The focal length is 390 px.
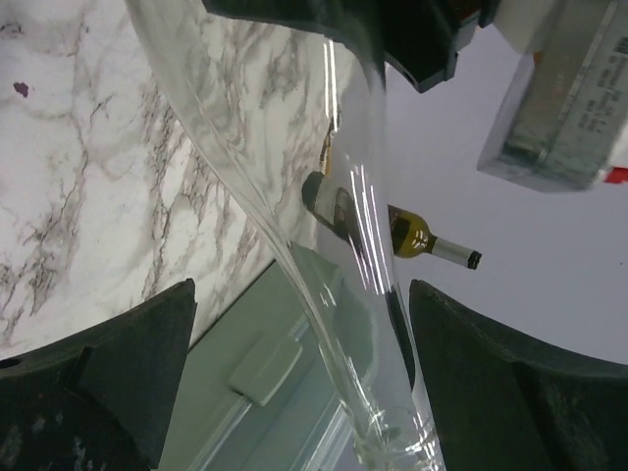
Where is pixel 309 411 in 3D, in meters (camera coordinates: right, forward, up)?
(-0.009, 0.454, -0.205)

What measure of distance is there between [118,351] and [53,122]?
0.246m

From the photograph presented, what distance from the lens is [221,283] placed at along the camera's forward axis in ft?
1.720

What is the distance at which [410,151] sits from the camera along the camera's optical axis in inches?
29.64

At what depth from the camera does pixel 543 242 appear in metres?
0.651

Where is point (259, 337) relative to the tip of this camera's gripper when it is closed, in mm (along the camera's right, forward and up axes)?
(-70, 359, -111)

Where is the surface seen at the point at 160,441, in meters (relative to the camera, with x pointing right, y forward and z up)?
(-0.047, 0.114, -0.060)

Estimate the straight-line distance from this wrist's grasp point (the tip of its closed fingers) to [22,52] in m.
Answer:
0.238

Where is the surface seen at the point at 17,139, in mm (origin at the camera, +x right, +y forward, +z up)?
(-197, 250, 65)

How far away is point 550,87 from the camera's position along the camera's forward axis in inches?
3.33

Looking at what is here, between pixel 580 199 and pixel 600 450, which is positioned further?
pixel 580 199

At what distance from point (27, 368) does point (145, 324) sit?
0.116 ft

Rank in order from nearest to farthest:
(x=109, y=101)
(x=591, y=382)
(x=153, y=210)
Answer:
(x=591, y=382) < (x=109, y=101) < (x=153, y=210)

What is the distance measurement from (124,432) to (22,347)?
0.287 meters

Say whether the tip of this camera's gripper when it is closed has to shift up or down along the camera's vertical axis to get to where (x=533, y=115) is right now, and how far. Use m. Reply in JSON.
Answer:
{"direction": "up", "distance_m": 0.047}

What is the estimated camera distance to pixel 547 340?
0.628 metres

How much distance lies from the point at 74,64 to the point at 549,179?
11.91 inches

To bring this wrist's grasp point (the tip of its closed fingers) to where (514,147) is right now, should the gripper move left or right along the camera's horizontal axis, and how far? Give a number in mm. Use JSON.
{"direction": "right", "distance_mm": 51}

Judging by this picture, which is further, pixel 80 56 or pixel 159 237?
pixel 159 237

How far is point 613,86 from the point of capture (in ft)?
0.267

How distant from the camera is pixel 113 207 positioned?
33.3 cm

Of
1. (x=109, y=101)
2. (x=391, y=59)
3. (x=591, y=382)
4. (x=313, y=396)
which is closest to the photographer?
(x=591, y=382)

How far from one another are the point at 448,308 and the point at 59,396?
93 millimetres

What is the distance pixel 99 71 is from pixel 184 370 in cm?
35.4

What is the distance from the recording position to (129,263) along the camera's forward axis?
0.371 m

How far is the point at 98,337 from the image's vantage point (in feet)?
0.300

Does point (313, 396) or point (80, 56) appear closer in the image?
point (80, 56)
